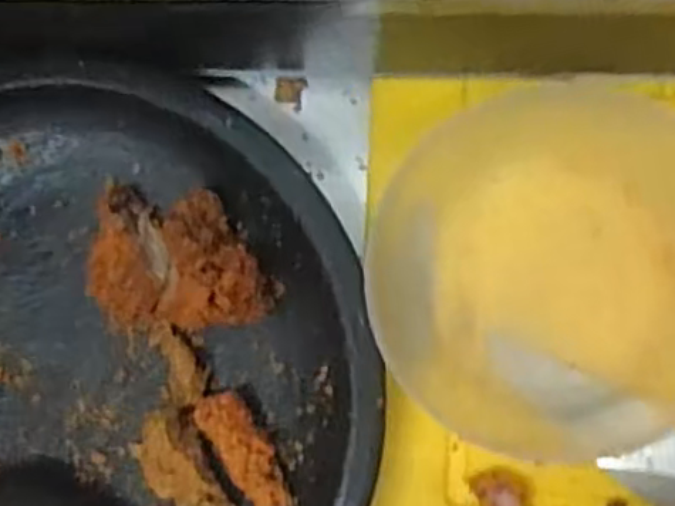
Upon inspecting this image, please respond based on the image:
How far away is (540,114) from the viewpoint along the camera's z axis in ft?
1.562

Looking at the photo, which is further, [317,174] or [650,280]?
[317,174]

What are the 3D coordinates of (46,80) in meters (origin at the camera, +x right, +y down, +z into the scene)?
(-0.154, -0.091, 0.492)

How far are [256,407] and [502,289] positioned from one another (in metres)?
0.140

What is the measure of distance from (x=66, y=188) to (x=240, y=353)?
13.3 centimetres

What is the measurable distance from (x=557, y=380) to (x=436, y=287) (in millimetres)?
78

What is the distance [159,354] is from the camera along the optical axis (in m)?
0.493

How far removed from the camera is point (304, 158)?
0.532 meters

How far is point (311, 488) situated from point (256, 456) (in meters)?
0.034

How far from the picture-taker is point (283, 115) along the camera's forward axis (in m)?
0.529

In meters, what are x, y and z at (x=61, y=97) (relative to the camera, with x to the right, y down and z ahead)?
(-0.148, -0.084, 0.501)

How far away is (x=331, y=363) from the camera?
0.471 metres

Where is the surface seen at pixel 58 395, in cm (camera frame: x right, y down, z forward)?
(-15.2, 7.8, 49.9)

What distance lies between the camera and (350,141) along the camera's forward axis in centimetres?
53.1

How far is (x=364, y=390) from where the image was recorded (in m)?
0.460

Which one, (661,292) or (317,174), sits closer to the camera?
(661,292)

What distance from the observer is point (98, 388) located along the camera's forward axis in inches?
19.64

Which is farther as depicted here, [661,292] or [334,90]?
[334,90]

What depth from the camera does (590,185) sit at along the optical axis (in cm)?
47.9

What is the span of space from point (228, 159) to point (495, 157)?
0.134m

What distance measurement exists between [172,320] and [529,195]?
19.3 cm
